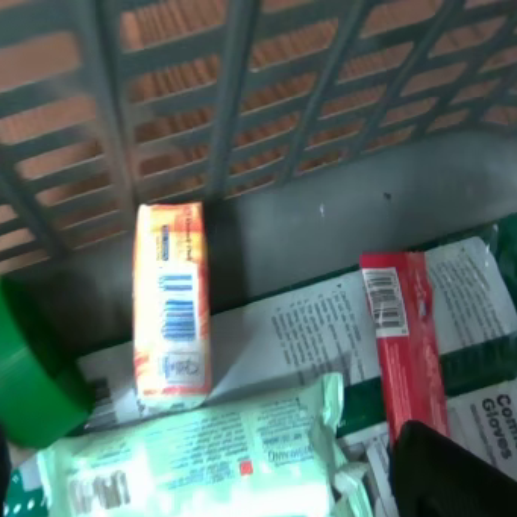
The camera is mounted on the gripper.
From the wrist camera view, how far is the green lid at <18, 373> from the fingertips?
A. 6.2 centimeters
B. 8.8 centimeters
B. 8.8 centimeters
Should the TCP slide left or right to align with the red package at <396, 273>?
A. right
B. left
A. right
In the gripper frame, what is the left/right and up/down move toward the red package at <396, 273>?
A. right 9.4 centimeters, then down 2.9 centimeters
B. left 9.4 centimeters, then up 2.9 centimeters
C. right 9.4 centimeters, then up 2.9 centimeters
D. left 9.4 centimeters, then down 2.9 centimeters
A. right 9.4 centimeters, then down 2.9 centimeters
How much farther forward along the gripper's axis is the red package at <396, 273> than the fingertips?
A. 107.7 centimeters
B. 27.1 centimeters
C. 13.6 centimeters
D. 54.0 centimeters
C. 13.6 centimeters
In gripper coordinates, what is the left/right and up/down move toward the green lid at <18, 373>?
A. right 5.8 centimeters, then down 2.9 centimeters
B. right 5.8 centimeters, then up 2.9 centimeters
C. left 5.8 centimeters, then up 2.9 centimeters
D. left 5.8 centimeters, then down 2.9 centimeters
D. left 5.8 centimeters, then down 2.9 centimeters
